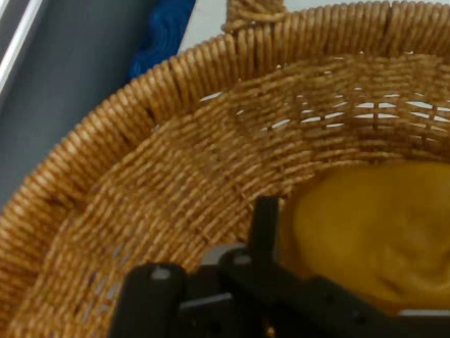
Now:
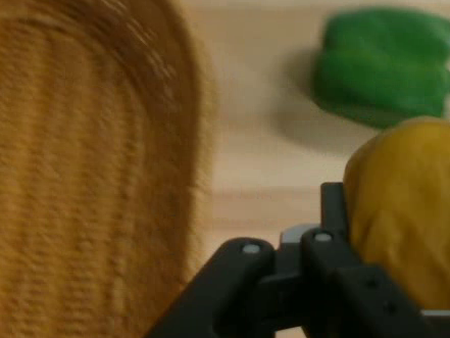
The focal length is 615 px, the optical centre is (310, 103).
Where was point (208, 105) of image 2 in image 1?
out of view
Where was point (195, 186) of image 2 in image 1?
out of view
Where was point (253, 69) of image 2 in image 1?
out of view
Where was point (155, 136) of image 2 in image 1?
out of view
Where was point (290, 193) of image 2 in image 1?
out of view
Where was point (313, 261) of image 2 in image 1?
on the gripper
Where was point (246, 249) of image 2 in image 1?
on the gripper
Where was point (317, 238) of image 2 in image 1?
on the gripper
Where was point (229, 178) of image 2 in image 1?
out of view
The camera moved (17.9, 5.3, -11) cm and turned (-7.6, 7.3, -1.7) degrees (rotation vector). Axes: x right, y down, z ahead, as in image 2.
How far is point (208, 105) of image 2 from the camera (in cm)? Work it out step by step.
Match in image 1: out of view, so can't triangulate
Depth by eye ≈ 30.2 cm
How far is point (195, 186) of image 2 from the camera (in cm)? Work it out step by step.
Match in image 1: out of view, so can't triangulate
Depth by eye ≈ 29.2 cm
